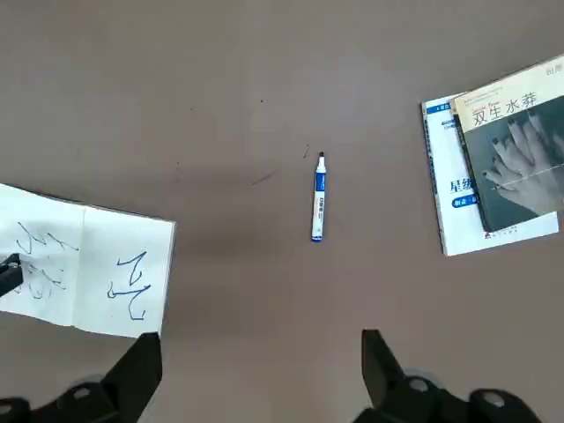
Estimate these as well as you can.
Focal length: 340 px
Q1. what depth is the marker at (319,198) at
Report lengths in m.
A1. 0.512 m

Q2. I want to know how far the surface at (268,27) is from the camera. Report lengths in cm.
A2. 47.3 cm

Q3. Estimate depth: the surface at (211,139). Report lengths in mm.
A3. 507 mm

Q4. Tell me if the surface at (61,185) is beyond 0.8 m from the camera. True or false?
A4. false

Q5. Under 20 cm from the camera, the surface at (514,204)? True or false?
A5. false

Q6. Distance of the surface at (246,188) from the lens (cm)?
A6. 52.2 cm

